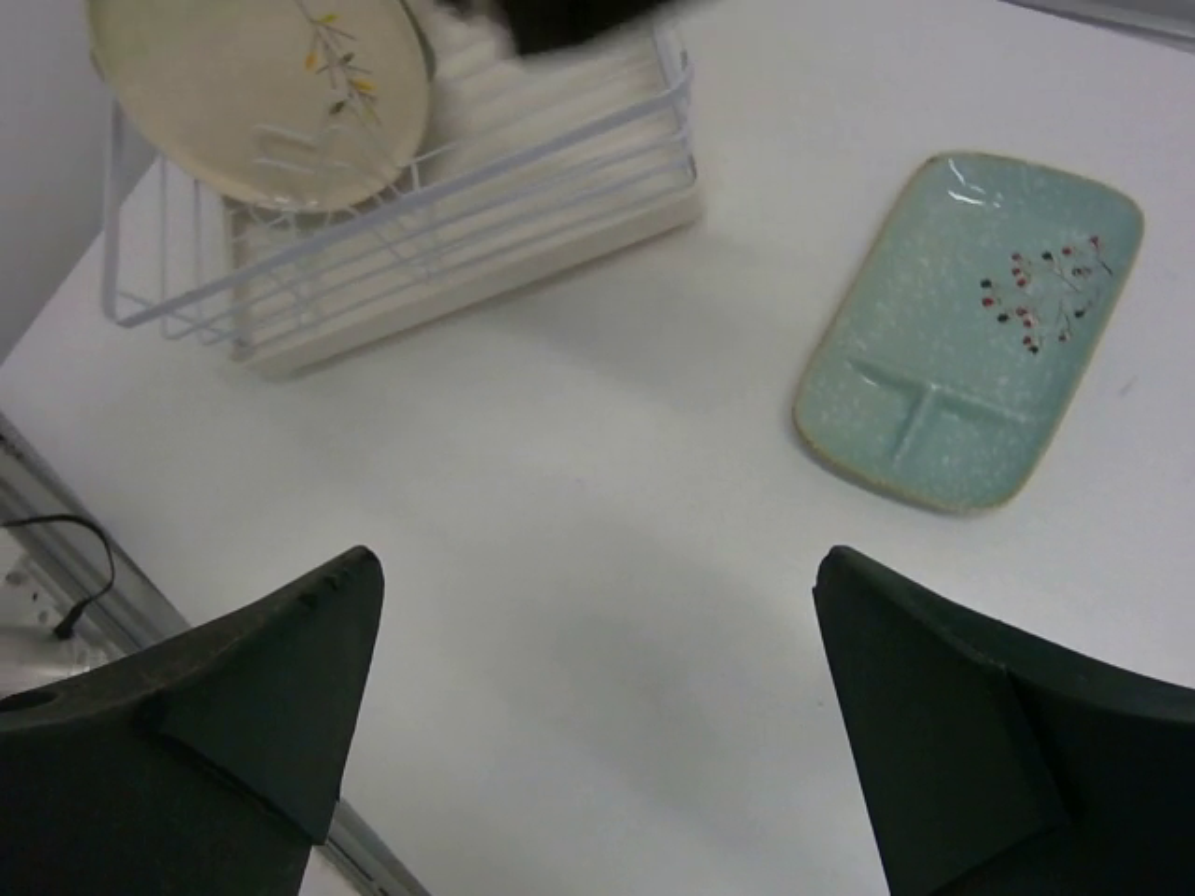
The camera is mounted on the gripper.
### Check whether the width of the plate located at <947, 364> is under 8 cm. (Y/N)
N.

### Length of the plate located at <947, 364> (longest side)?
21.6 cm.

### Please tell me the depth of the dish rack as seen from the camera.
39.4 cm.

